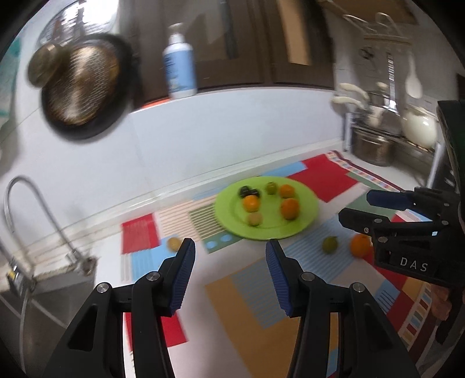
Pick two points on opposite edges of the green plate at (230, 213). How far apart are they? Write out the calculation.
Real size: about 21.3 cm
Edges: (214, 208), (317, 208)
Size in pixels = 317 - 214 = 103 px
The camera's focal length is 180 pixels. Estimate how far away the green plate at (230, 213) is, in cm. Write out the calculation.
Depth = focal length * real size / size in pixels = 180 * 21.3 / 103 = 37.2 cm
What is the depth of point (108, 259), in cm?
29.4
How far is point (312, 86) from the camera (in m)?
0.51
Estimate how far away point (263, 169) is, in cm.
48.0
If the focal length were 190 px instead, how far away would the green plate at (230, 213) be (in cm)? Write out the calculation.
Depth = focal length * real size / size in pixels = 190 * 21.3 / 103 = 39.3 cm
